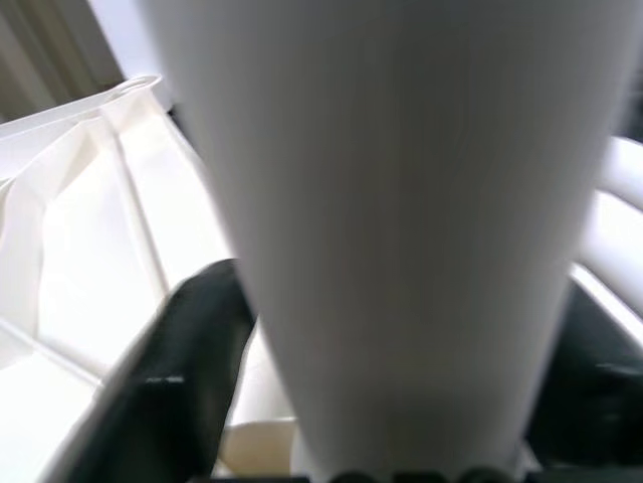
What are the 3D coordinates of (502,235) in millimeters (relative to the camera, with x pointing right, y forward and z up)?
(23, 52, 0)

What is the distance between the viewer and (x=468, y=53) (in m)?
0.039

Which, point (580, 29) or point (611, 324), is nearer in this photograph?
point (580, 29)

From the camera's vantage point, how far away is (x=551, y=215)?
53 millimetres

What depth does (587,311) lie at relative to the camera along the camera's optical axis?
0.068 metres

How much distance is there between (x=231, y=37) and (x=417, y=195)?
0.027 meters

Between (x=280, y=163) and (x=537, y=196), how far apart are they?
0.032 meters

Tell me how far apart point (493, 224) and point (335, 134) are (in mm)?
23

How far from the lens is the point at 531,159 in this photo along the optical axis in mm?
48

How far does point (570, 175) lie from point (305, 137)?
3.5 cm

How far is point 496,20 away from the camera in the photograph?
0.039 metres

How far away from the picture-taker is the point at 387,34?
3.9 cm

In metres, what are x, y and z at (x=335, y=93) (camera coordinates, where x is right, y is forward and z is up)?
(0.001, 0.043, 0.015)

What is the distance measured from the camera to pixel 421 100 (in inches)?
1.64

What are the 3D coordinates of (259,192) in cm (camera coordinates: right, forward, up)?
(-0.8, 5.5, 0.6)

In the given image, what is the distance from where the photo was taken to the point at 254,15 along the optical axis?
0.135ft

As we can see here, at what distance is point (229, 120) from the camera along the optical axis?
5.0 cm

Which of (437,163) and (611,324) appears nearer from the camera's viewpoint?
(437,163)

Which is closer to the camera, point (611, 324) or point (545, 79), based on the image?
point (545, 79)

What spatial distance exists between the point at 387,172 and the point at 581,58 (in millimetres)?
24
